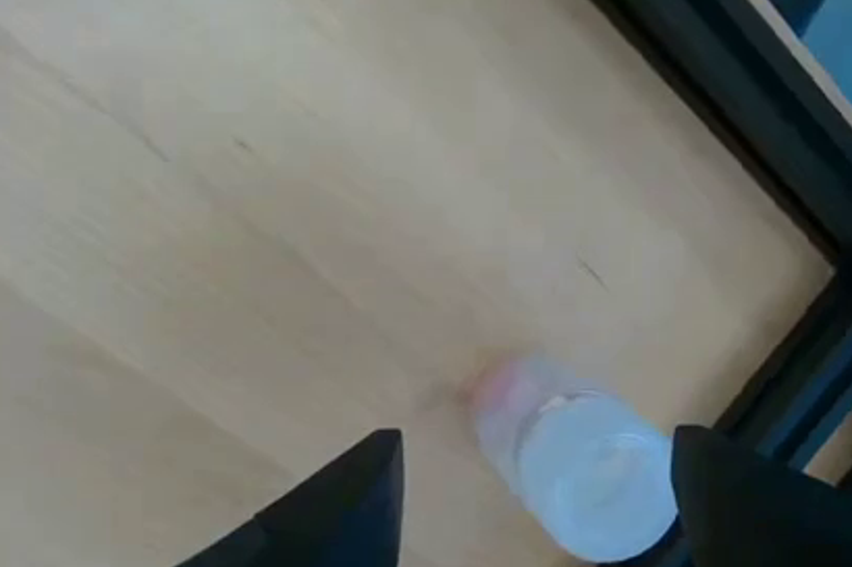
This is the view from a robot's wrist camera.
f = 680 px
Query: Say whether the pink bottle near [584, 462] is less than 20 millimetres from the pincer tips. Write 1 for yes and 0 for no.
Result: 0
